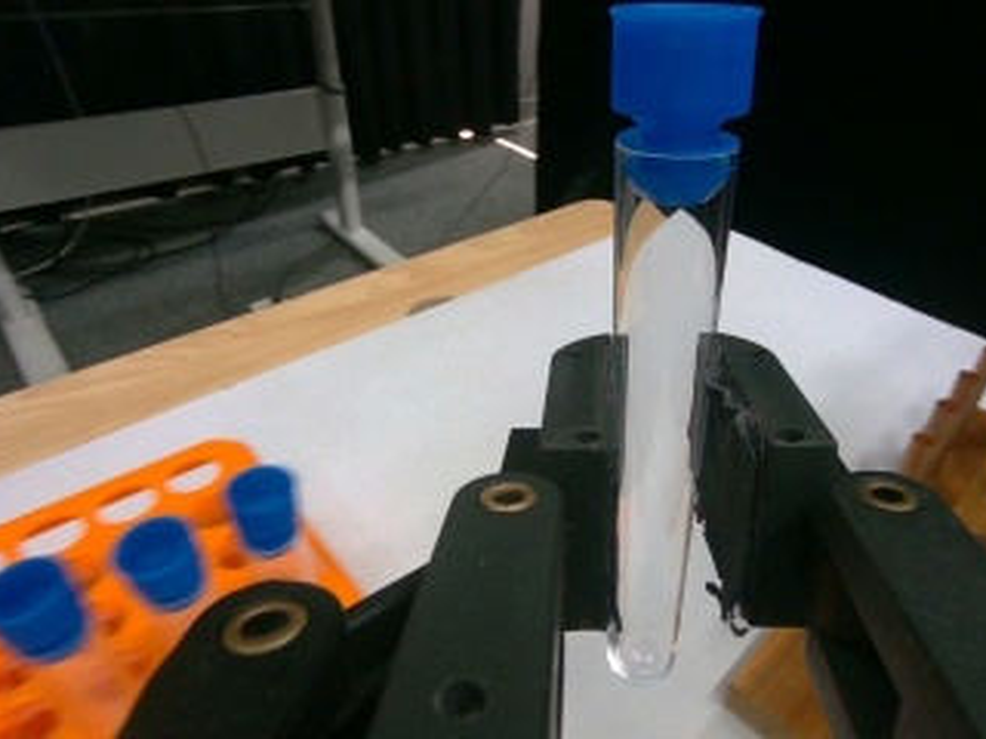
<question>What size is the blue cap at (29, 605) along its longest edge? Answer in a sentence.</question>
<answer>It's about 21mm long.</answer>
